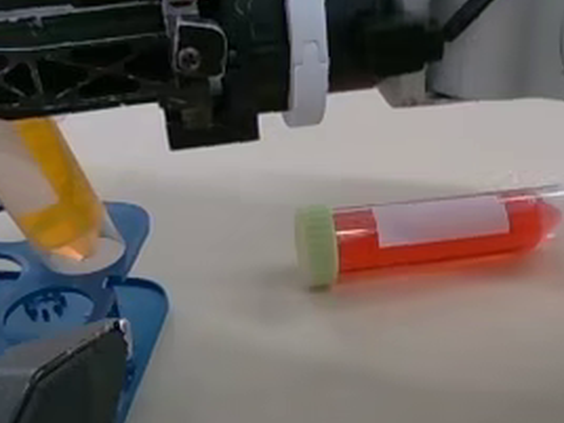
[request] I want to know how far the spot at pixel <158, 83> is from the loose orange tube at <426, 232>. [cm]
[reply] 14 centimetres.
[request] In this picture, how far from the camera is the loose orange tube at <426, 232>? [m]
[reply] 0.33 metres.
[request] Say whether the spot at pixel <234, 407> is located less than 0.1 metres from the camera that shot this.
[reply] No.
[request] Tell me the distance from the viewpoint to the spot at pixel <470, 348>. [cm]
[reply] 30 centimetres.
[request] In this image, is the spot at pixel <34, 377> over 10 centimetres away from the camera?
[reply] No.
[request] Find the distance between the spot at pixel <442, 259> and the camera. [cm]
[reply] 34 centimetres.
